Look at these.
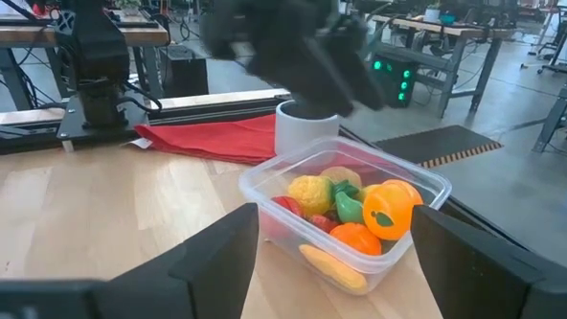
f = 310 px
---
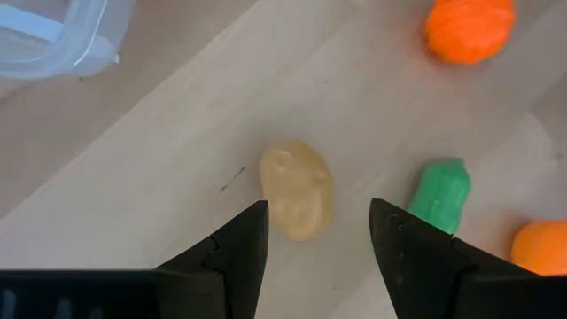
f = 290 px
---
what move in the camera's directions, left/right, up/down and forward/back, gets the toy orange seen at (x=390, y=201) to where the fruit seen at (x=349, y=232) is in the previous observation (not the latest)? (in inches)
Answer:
Left: 1.4 inches, down: 1.2 inches and forward: 0.5 inches.
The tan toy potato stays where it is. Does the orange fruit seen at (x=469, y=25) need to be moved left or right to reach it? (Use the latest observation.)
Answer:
Left.
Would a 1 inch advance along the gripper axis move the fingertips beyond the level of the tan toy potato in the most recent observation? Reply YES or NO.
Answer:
NO.
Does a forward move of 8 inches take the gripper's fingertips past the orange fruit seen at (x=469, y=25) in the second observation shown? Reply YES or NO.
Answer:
YES.
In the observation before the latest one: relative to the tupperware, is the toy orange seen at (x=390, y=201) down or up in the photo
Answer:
Up.
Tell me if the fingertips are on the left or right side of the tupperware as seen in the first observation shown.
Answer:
Left.
